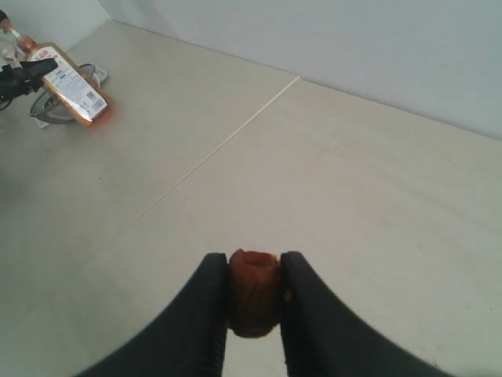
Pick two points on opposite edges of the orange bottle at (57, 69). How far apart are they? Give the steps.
True span ≈ 8.5 cm
Opposite edges: (45, 82), (70, 57)
Apparent span = √((70 − 45)² + (82 − 57)²) = 35 px
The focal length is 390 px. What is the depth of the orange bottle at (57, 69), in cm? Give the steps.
Depth = focal length × true span / apparent span = 390 × 8.5 / 35 = 94.7 cm
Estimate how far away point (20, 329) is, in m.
0.578
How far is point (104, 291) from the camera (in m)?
0.548
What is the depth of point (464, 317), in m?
0.321
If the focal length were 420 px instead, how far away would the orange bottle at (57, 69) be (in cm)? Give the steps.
Depth = focal length × true span / apparent span = 420 × 8.5 / 35 = 102.0 cm
